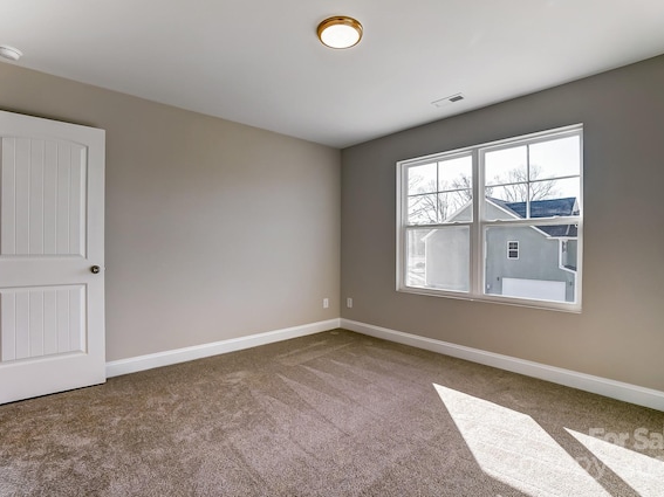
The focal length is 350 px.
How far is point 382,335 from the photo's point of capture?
4264 millimetres

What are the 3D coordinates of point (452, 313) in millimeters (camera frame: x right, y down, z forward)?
(1262, 685, 3608)

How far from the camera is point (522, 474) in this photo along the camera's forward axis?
175 centimetres

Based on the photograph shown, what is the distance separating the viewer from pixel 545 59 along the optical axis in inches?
97.5

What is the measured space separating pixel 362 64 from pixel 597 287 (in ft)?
8.19

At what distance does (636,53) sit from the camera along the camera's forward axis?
239 cm

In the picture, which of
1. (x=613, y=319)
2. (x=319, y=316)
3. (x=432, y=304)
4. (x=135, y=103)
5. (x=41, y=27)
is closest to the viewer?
(x=41, y=27)

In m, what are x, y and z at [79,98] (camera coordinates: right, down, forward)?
(-2.10, -1.25, 2.90)

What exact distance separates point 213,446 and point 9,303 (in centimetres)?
189

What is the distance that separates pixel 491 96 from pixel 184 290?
11.2 ft

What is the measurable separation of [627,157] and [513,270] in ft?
3.98

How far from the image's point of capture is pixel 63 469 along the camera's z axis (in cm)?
178

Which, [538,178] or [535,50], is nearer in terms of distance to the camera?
[535,50]

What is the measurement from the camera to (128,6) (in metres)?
1.97

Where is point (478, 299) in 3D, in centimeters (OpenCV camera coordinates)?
(145, 51, 341)

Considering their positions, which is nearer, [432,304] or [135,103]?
[135,103]

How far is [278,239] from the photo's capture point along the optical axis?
4197 mm

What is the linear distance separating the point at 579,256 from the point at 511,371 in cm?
117

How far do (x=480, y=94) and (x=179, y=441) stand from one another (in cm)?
349

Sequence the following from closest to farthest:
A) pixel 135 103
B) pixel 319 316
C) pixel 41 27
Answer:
pixel 41 27 → pixel 135 103 → pixel 319 316

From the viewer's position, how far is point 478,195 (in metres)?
3.46

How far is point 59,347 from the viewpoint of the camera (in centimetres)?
270

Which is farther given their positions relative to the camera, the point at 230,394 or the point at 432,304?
the point at 432,304
